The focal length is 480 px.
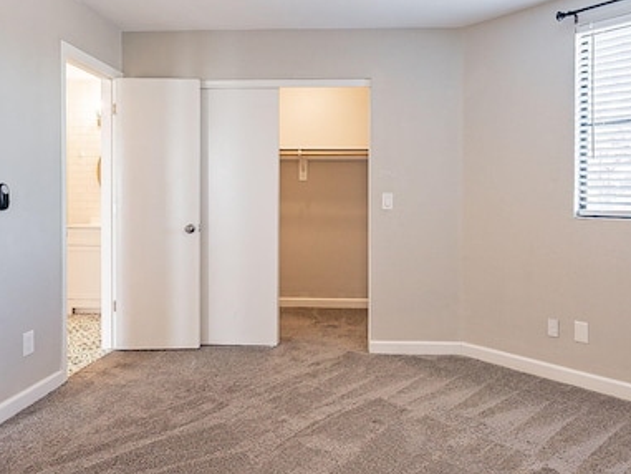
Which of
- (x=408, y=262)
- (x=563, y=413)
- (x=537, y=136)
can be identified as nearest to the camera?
(x=563, y=413)

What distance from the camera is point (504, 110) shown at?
325 centimetres

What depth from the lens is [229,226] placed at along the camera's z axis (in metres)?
3.85

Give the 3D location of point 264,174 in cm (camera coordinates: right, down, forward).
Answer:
(-39, -49, 378)

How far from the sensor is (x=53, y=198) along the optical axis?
3046mm

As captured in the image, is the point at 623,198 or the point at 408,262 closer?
the point at 623,198

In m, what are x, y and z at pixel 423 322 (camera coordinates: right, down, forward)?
(0.82, 0.64, 3.66)

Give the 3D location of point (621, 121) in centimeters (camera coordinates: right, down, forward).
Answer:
(183, -69, 271)

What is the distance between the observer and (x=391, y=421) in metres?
2.57

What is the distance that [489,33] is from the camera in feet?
10.8

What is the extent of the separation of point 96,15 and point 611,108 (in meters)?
3.47

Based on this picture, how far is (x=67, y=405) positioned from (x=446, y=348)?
2.49 meters

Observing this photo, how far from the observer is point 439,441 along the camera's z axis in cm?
235

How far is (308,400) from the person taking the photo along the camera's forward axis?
2868 mm

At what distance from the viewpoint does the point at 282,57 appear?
3.67 meters

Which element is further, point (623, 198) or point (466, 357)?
point (466, 357)

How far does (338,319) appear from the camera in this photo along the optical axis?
471cm

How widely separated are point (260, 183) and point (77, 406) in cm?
187

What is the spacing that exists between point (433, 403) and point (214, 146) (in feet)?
7.97

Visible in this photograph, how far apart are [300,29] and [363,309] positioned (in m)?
2.83

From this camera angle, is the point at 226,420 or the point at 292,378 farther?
the point at 292,378

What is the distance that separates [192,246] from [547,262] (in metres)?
2.55

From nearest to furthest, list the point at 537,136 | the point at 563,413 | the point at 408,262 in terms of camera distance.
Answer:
the point at 563,413
the point at 537,136
the point at 408,262
